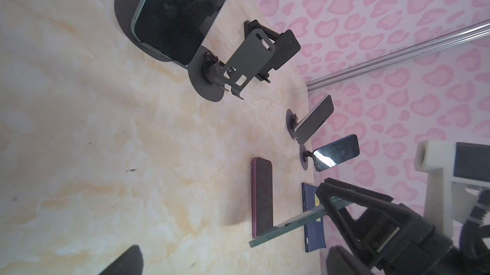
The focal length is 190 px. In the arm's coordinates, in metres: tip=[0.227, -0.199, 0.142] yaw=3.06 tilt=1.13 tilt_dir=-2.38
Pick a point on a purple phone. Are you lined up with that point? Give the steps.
Purple phone: at (262, 195)
Where the gripper would land if it went straight down: (106, 236)
Offset right in the picture: about 0.267 m
Offset up in the picture: about 0.041 m
Picture right, in the arm's axes = (cos(yaw), sin(yaw)) = (cos(3.06), sin(3.06)) = (-0.997, 0.082)
Picture up, in the arm's axes = (-sin(yaw), cos(yaw)) = (-0.082, -0.997)
Move = offset right * picture right + offset up * picture up = 0.267 * (-0.997, 0.082) + 0.041 * (-0.082, -0.997) = (-0.270, -0.019) m
Target = tip + move = (0.227, -0.199) + (-0.270, -0.019) = (-0.043, -0.218) m
Length of the move = sqrt((-0.270)^2 + (-0.019)^2) = 0.271 m
Lined up (within 0.02 m)? 0.271 >= 0.02, so no
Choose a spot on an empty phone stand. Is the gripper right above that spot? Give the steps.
Empty phone stand: at (230, 71)
Where the gripper would land if it went straight down: (106, 236)
Offset right in the picture: about 0.090 m
Offset up in the picture: about 0.180 m
Picture right, in the arm's axes = (cos(yaw), sin(yaw)) = (cos(3.06), sin(3.06)) = (-0.997, 0.082)
Picture up, in the arm's axes = (-sin(yaw), cos(yaw)) = (-0.082, -0.997)
Move = offset right * picture right + offset up * picture up = 0.090 * (-0.997, 0.082) + 0.180 * (-0.082, -0.997) = (-0.104, -0.172) m
Target = tip + move = (0.227, -0.199) + (-0.104, -0.172) = (0.123, -0.371) m
Length of the move = sqrt((-0.104)^2 + (-0.172)^2) = 0.201 m
Lined up (within 0.02 m)? 0.201 >= 0.02, so no
